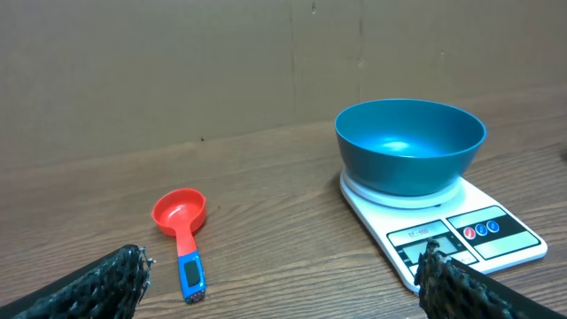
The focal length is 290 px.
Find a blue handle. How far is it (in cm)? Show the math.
Pixel: (191, 273)
Edges: (179, 279), (204, 275)
Span in pixels = √((204 - 179)² + (279 - 275)²) = 25 px
Physical span ≈ 2.4 cm
Distance from the camera = focal length · physical span / span in pixels = 290 · 2.4 / 25 = 27.8 cm
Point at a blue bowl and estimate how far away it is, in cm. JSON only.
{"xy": [410, 140], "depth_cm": 41.1}
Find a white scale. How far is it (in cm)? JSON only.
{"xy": [483, 236], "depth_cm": 29.0}
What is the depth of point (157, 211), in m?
0.36
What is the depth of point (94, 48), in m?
0.49
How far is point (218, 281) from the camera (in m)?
0.29
